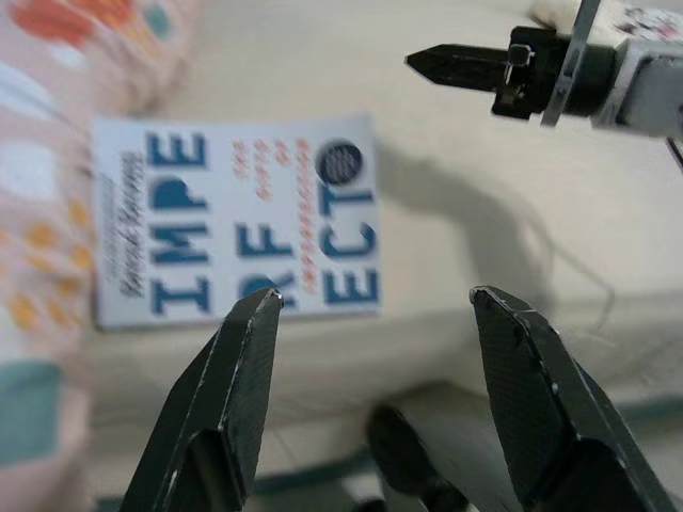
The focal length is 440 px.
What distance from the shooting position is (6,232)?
0.742 ft

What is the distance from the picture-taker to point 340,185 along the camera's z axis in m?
0.342

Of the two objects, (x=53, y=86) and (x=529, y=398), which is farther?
(x=53, y=86)

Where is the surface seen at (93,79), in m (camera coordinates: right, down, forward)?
(-0.193, -0.134, 0.332)

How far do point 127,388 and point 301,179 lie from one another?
189 millimetres

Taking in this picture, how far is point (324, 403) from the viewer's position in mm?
358

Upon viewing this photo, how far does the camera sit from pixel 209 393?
0.072m

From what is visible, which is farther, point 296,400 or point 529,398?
point 296,400

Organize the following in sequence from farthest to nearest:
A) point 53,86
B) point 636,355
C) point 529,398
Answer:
point 636,355 > point 53,86 > point 529,398

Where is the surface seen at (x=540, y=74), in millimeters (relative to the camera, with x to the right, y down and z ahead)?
(134, -124, 299)

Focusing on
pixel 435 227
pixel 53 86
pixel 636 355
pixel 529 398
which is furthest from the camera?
pixel 636 355

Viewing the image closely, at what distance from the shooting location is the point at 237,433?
7.3cm

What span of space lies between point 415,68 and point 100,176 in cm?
24.8

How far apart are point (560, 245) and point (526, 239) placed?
1.22 inches

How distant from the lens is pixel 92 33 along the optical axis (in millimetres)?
348

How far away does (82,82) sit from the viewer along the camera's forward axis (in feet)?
1.046

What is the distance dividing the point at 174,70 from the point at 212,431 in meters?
0.490

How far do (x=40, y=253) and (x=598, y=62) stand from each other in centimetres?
36.1

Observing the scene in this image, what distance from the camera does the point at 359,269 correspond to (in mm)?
329

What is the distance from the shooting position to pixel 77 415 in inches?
9.03

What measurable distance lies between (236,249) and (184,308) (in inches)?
2.23

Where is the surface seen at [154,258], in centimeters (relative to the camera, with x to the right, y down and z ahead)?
(-13.5, 0.3, 30.7)

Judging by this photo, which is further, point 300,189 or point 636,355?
point 636,355
